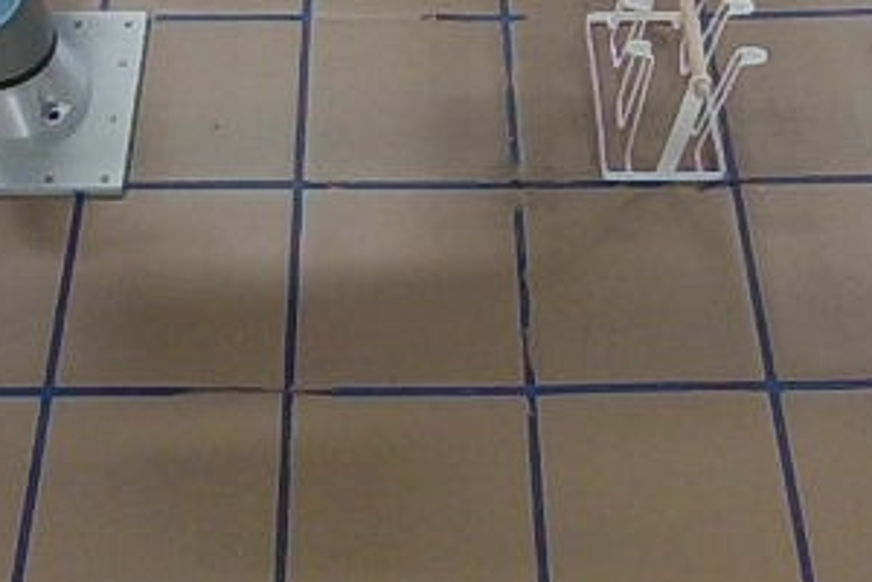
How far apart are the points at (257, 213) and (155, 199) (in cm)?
11.6
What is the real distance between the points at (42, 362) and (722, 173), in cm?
74.9
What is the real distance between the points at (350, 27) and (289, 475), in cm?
55.4
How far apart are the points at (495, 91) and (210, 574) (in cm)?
61.4
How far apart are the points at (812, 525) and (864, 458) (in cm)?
9.0
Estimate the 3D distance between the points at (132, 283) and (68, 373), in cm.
11.2
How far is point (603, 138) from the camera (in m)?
1.204
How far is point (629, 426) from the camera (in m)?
1.041
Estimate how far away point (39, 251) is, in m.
1.144
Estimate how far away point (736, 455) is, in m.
1.028
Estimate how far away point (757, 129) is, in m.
1.216
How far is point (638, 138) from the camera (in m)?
1.207
